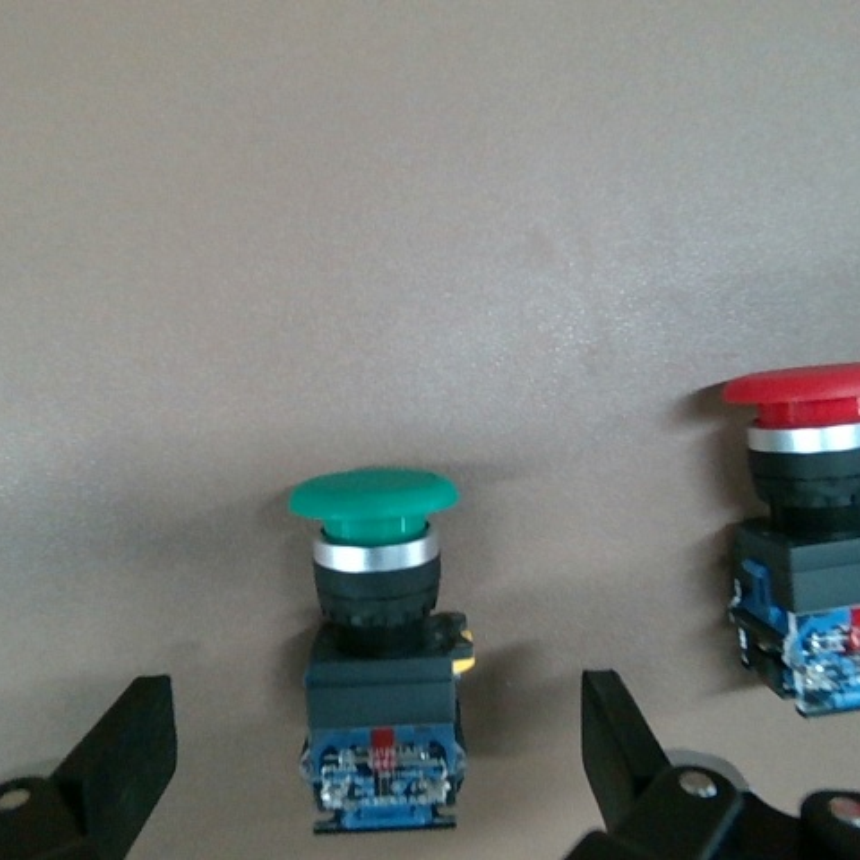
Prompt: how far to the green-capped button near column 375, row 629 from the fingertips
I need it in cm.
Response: Around 1.9 cm.

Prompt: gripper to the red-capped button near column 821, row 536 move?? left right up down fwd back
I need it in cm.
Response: Right: 10.0 cm, up: 3.7 cm, back: 0.5 cm.

